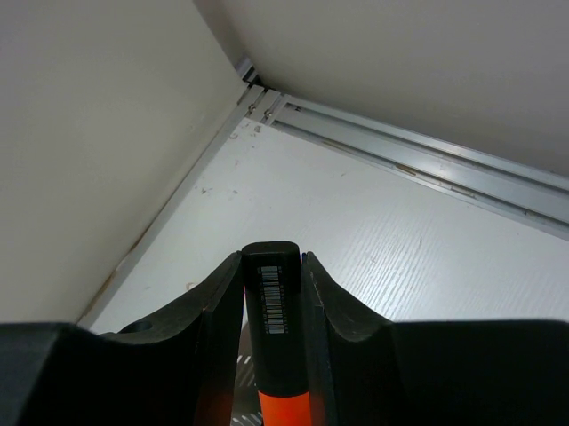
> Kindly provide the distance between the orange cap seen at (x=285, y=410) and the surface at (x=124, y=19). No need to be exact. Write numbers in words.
three hundred sixty-one millimetres
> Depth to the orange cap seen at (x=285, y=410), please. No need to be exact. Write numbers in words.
one hundred fifty-five millimetres
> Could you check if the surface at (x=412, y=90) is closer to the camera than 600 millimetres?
yes
